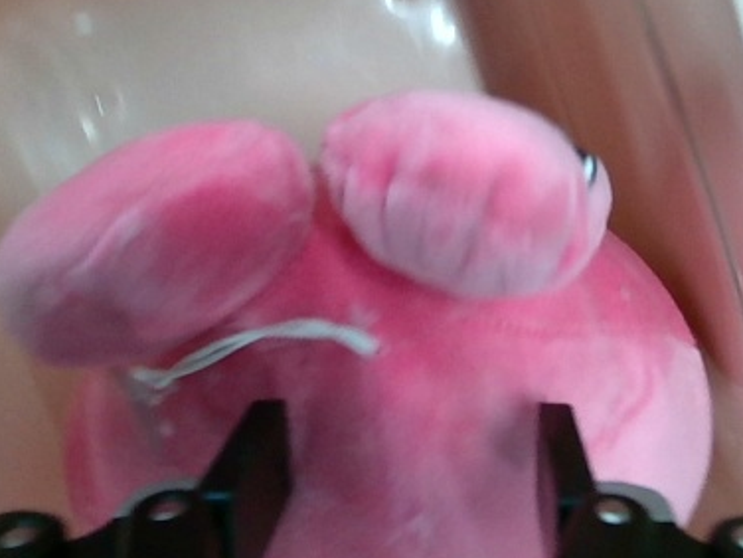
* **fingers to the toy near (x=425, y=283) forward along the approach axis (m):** 0.013
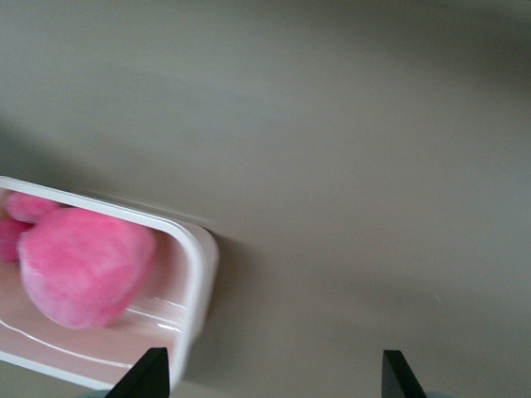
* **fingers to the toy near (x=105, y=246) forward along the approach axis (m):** 0.309
